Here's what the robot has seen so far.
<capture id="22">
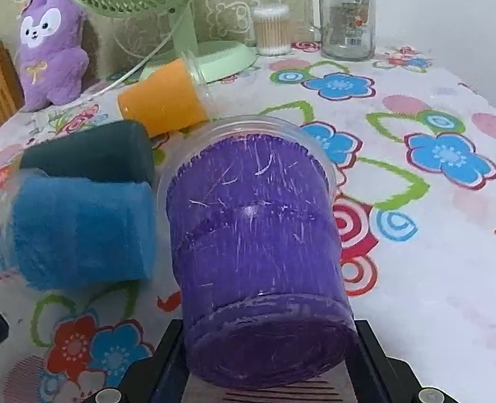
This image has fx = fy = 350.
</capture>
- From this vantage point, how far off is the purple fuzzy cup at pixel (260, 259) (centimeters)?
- 9.5 cm
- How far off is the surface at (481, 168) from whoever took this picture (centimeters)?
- 23.8 cm
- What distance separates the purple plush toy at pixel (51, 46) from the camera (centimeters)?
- 46.0 cm
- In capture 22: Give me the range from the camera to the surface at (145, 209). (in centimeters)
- 17.7 cm
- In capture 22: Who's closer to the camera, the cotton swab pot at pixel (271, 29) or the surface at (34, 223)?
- the surface at (34, 223)
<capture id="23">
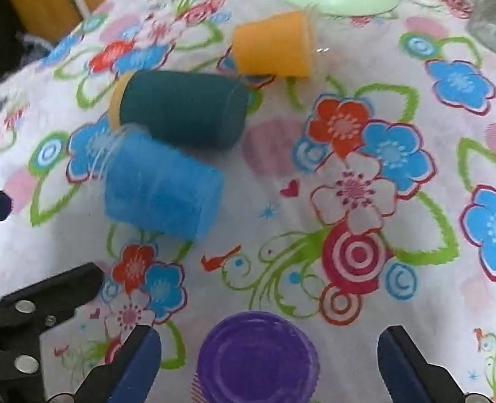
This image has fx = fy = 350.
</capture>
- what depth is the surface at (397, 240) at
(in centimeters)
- 24.5 cm
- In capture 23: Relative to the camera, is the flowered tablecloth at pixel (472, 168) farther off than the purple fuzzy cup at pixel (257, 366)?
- yes
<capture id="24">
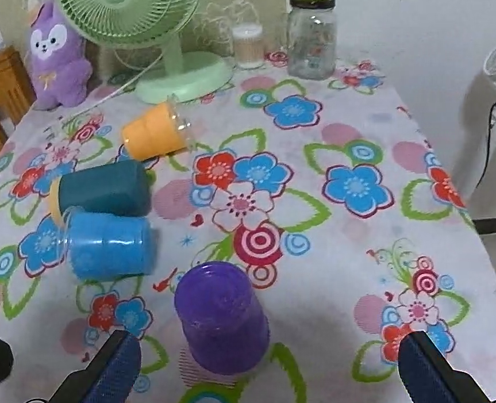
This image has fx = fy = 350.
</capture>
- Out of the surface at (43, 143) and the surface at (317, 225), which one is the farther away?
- the surface at (43, 143)
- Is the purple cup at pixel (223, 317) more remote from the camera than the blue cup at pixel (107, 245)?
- no
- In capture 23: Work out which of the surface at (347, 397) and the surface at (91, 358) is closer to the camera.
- the surface at (347, 397)
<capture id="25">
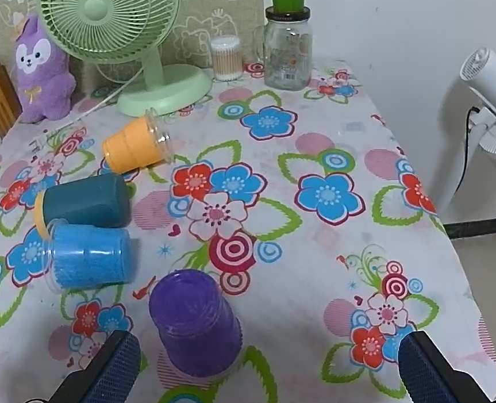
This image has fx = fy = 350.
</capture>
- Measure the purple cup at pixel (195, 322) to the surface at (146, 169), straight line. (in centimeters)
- 29.2 cm
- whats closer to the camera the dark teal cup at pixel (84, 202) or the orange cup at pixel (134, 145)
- the dark teal cup
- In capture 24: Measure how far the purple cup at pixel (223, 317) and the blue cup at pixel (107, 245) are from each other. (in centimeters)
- 14.2 cm
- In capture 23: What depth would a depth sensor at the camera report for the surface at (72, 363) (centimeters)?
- 22.9 cm
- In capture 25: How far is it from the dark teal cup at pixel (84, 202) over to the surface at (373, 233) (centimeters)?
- 31.9 cm
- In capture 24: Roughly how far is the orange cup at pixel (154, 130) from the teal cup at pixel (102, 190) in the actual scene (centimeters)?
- 10.6 cm
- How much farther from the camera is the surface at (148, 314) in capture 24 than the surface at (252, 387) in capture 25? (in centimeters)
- 4.3 cm
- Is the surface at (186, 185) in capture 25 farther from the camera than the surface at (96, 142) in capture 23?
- yes
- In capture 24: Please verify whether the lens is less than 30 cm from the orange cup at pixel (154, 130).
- no
